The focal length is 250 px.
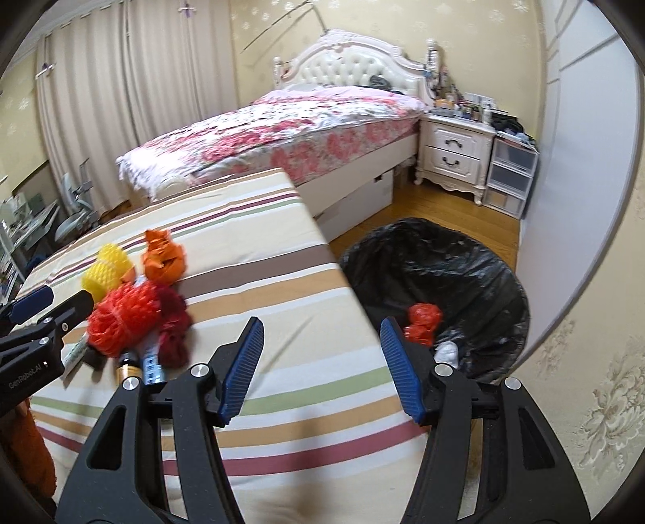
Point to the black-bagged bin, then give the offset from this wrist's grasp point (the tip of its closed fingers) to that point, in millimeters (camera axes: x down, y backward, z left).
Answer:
(444, 258), offset (-39, -245, -197)

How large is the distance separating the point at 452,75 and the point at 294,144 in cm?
165.2

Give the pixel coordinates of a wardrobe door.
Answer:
(581,161)

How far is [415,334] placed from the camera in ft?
1.074

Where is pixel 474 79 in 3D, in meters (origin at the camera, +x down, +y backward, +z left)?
(-1.403, -1.266, -1.175)

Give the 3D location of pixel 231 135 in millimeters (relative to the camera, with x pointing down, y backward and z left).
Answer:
(-441, -757, 325)

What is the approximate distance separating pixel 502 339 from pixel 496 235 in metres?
1.316

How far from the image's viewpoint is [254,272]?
0.229 meters

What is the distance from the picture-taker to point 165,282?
20.9cm

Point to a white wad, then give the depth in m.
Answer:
(446,351), 0.302 m

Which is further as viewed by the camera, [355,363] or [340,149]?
[340,149]

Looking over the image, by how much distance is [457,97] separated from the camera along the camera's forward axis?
4.609 ft

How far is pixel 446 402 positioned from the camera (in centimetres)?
5.8

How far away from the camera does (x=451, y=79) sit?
1387mm

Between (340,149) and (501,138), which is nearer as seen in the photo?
(340,149)

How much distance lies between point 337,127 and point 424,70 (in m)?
1.295

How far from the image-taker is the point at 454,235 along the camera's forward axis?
0.366 metres

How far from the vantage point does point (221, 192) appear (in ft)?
1.253

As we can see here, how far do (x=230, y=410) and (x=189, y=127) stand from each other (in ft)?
6.318

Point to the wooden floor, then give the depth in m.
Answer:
(435, 210), 1.467 m

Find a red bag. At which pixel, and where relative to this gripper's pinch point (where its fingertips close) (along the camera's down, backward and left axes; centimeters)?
(423,320), offset (5.0, -20.5, -14.4)

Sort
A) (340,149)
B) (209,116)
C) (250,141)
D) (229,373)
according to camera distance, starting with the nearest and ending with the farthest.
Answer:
(229,373) → (250,141) → (340,149) → (209,116)
